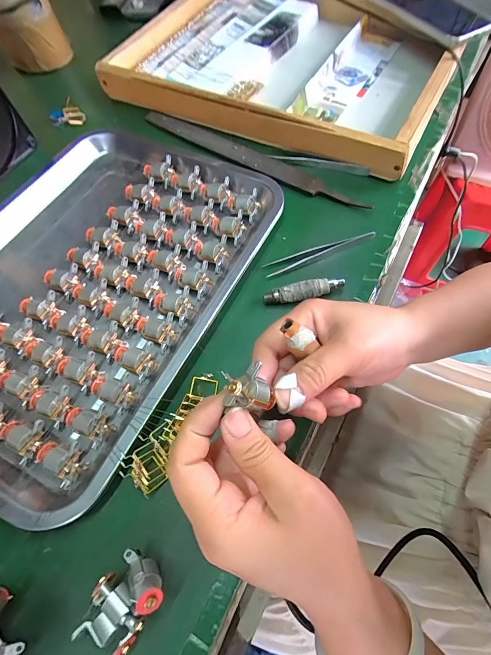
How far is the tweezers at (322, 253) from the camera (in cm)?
31.5
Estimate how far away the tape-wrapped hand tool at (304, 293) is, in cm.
29.4
